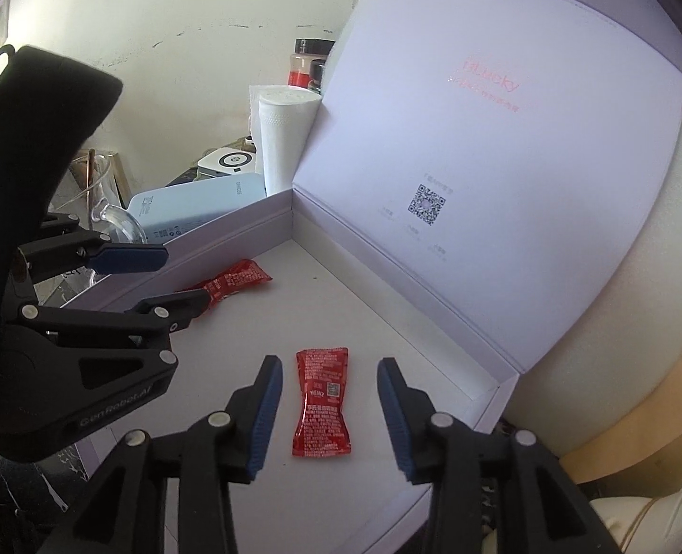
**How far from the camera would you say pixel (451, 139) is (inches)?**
5.6 in.

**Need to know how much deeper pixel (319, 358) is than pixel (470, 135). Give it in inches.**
2.0 in.

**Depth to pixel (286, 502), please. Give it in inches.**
5.1 in.

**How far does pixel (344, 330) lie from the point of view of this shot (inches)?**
8.4 in.

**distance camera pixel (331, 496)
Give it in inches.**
5.3 in.

